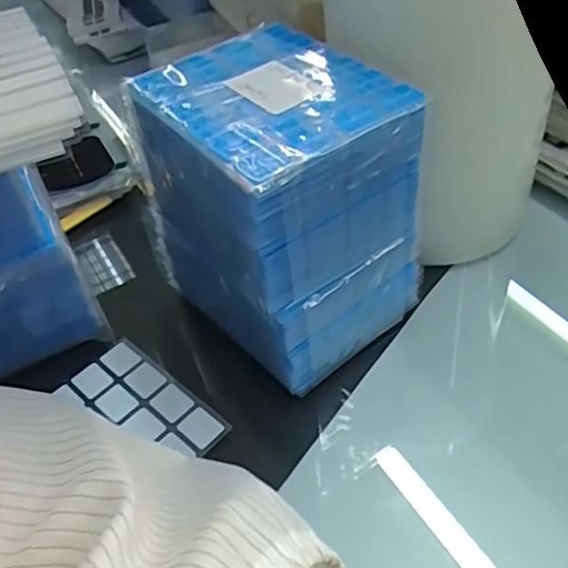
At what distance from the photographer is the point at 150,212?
337 millimetres

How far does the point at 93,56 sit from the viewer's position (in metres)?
0.62

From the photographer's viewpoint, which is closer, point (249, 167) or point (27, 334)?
point (249, 167)

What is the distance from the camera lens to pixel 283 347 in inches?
11.21

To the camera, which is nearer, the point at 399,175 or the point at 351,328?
the point at 399,175

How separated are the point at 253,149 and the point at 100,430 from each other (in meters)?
0.14

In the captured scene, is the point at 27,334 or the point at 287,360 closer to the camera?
the point at 287,360

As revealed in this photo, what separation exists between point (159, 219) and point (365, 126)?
141mm

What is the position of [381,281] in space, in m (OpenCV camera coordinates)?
(0.050, -0.001, 0.311)

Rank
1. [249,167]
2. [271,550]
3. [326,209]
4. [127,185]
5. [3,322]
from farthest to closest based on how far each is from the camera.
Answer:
1. [127,185]
2. [3,322]
3. [326,209]
4. [249,167]
5. [271,550]

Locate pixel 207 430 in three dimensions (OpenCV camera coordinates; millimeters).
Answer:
(-38, 73, 303)

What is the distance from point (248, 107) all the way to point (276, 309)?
3.44 inches

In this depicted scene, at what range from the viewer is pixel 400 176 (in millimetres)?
272

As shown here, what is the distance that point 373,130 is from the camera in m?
0.24

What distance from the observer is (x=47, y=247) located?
30.5cm

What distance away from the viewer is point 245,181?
0.737 ft

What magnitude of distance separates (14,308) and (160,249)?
3.38 inches

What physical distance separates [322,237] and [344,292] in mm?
39

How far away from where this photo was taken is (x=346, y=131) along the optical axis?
24.6cm

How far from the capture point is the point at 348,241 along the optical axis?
278 millimetres

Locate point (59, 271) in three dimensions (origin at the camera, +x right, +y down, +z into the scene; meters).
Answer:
(-0.114, -0.007, 0.310)

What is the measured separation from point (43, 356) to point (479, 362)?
0.32 metres

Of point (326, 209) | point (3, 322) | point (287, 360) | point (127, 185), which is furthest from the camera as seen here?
point (127, 185)
